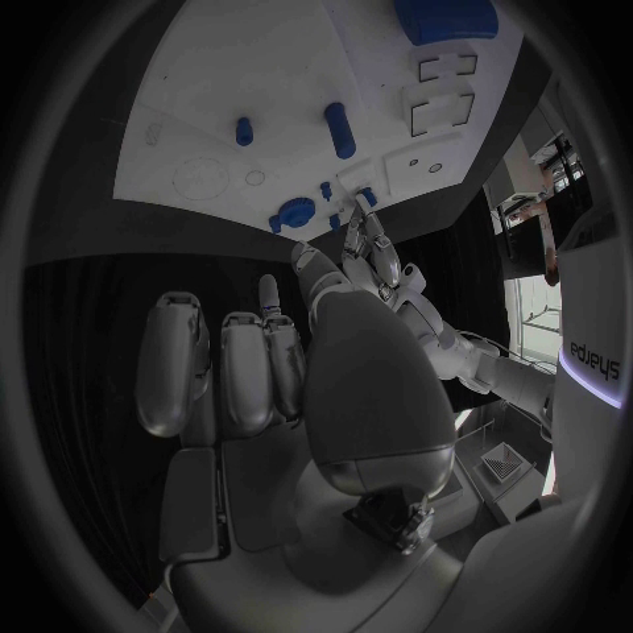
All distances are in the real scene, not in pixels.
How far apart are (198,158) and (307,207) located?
0.168 metres

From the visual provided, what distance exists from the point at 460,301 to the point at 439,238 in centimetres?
47.8

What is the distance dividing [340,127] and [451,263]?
1.636 metres

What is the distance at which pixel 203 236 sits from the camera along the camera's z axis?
0.845ft

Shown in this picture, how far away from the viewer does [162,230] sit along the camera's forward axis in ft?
0.628

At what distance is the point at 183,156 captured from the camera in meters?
0.109

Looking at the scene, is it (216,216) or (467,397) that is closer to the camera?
(216,216)

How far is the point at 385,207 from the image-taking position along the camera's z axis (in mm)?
338

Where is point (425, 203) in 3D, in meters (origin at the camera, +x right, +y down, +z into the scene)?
(0.267, -0.214, 0.340)

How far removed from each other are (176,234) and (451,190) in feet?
1.751

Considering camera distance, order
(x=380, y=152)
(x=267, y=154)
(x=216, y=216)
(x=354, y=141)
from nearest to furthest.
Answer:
(x=354, y=141) → (x=267, y=154) → (x=380, y=152) → (x=216, y=216)

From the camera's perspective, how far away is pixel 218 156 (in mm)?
129

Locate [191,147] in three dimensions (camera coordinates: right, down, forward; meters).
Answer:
(-0.106, -0.118, 0.106)

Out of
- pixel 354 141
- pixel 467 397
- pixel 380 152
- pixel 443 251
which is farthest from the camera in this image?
pixel 443 251

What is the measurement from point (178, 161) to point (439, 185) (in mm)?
405

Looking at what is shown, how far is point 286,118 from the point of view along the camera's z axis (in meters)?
0.104

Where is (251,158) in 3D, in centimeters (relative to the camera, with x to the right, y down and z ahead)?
(-5.8, -11.7, 13.4)

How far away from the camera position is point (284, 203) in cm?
24.7

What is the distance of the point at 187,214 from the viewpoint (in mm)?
188

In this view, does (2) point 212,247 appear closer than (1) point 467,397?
Yes

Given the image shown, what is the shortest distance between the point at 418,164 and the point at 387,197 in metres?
0.102

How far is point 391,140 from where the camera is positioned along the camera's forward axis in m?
0.157
